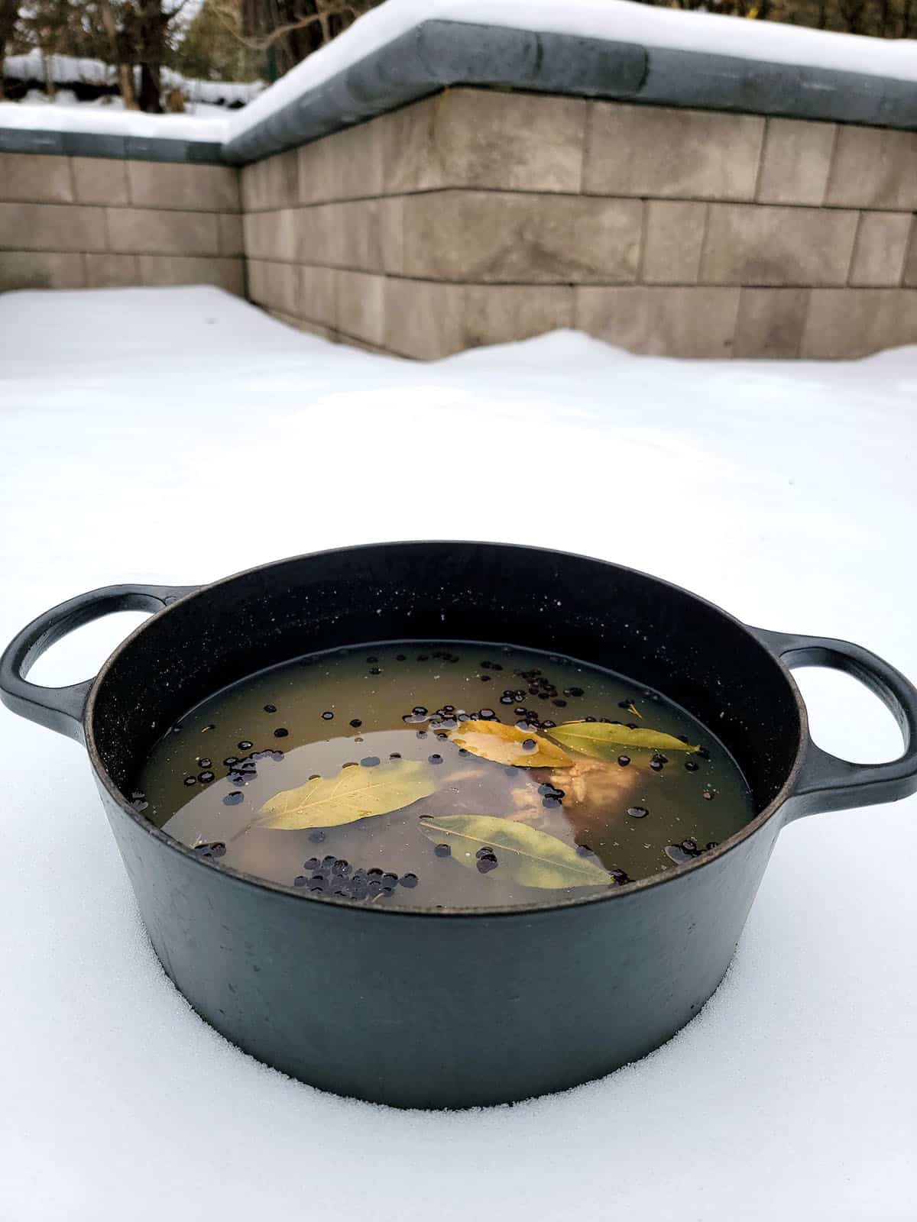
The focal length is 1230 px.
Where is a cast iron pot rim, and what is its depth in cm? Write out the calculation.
Position in the image: (445, 910)
Opposite edges: (89, 735), (798, 764)
Size in the image = √((798 − 89)² + (764 − 735)²) = 710 px
Real size ≈ 26.6 cm
Distance from the camera = focal length × real size ÷ size in the image = 1230 × 26.6 ÷ 710 = 46.1 cm
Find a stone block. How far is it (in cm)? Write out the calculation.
Position in the image: (521, 237)
Opposite edges: (403, 232), (639, 240)
Size in the image = √((639 − 403)² + (240 − 232)²) = 236 px
Real size ≈ 31.0 cm
Distance from the camera = focal length × real size ÷ size in the image = 1230 × 31.0 ÷ 236 = 161.6 cm
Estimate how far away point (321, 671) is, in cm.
74.9
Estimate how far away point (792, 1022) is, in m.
0.543
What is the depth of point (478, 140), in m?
1.533
